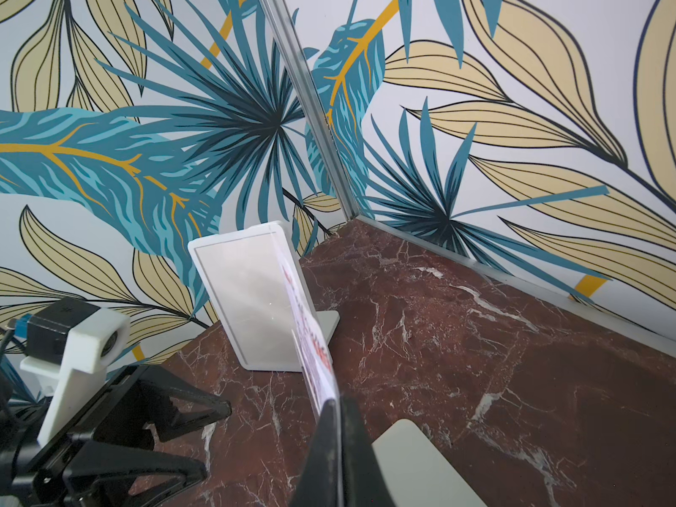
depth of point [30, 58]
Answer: 41.0cm
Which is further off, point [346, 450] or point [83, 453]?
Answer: point [83, 453]
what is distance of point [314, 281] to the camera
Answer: 59.8cm
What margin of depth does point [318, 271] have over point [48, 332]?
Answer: 43.9cm
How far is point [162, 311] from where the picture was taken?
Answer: 61.9cm
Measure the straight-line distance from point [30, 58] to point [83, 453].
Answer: 52.9cm
